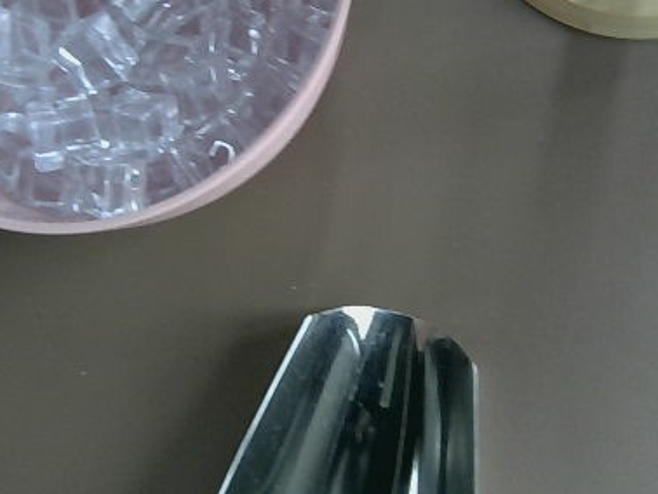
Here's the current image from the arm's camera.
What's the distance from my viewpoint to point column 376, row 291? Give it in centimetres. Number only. 34.8
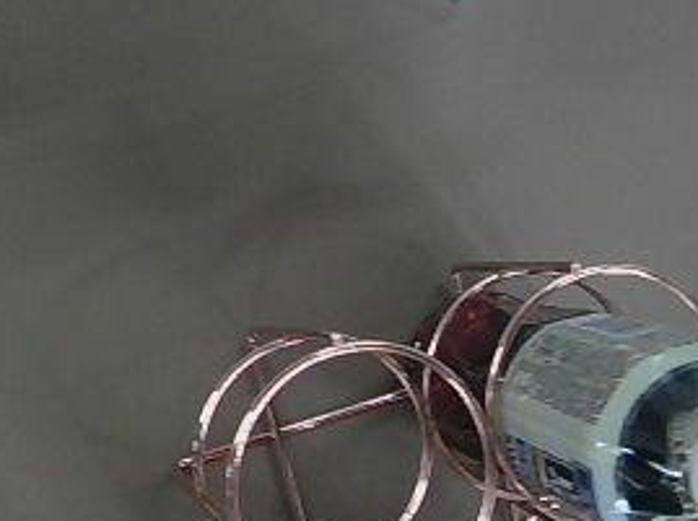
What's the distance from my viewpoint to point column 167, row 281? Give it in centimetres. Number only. 46.8
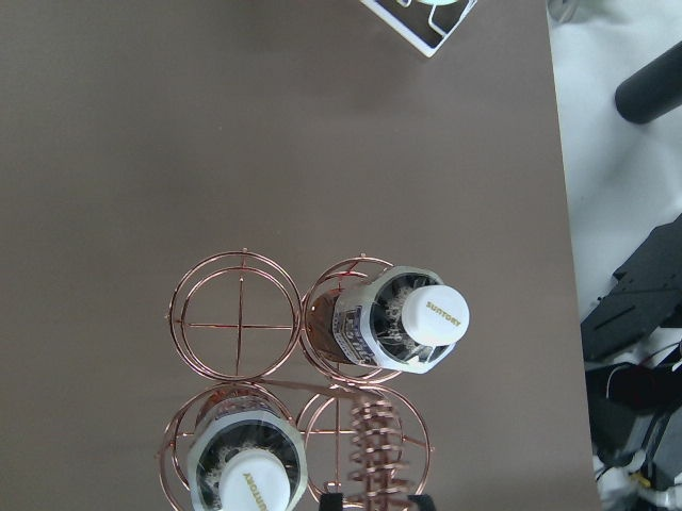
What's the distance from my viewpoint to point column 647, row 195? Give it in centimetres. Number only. 70.6
